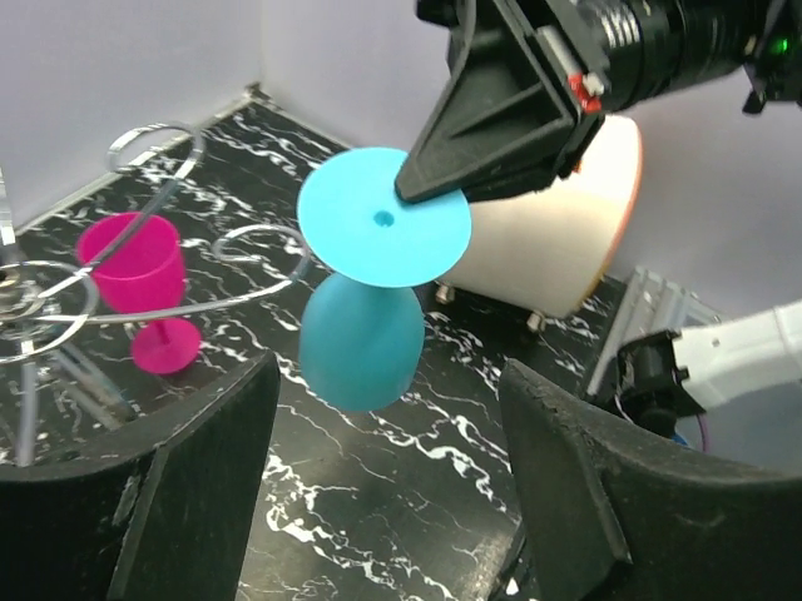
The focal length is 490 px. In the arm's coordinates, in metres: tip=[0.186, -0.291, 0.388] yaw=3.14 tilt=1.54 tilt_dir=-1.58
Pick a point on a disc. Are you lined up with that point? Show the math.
Disc: at (380, 241)
Spot straight below the gripper: (320, 580)
Gap right in the picture ≈ -0.001 m
Gap up in the picture ≈ 0.073 m
Picture right, in the arm's axes = (cos(yaw), sin(yaw)) = (cos(3.14), sin(3.14)) = (-1.000, 0.002)
Picture up, in the arm's axes = (-sin(yaw), cos(yaw)) = (-0.002, -1.000)
Move = gap right · picture right + gap up · picture up = -0.001 · (-1.000, 0.002) + 0.073 · (-0.002, -1.000) = (0.001, -0.073) m
Goal = tip + move = (0.186, -0.291) + (0.001, -0.073) = (0.187, -0.364) m
Length of the move = √(0.001² + (-0.073)²) = 0.073 m
Lined up (within 0.02 m)? 0.073 ≥ 0.02, so no
